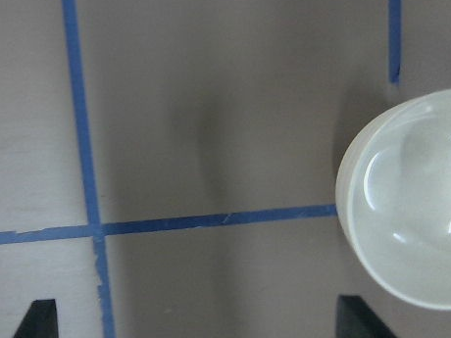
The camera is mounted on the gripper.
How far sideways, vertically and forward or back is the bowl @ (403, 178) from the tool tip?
To get to the bowl: 18.0 centimetres to the right, 0.7 centimetres up and 20.3 centimetres forward.
